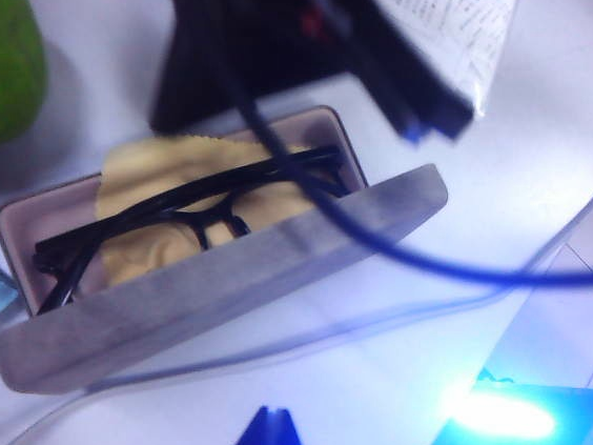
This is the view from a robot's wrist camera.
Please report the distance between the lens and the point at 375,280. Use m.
0.255 m
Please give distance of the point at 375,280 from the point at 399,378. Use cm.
5.2 cm
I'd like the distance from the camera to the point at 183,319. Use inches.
5.8 in
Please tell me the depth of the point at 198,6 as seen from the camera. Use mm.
157 mm
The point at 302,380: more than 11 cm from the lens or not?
Yes
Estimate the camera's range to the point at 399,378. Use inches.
9.8 in
